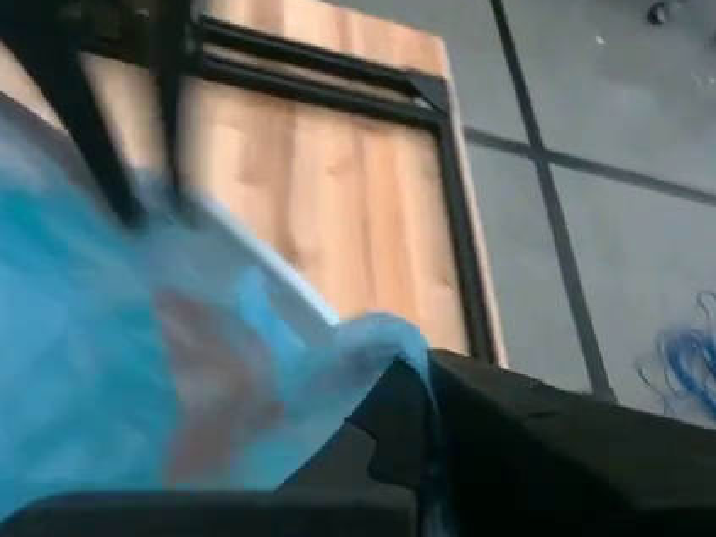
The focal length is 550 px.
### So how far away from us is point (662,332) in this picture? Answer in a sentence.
Point (662,332) lies at roughly 1.83m from the camera.

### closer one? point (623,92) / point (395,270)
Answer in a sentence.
Between point (395,270) and point (623,92), the nearer to the camera turns out to be point (395,270).

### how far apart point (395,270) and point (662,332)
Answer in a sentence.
The real-world distance between point (395,270) and point (662,332) is approximately 1.63m.

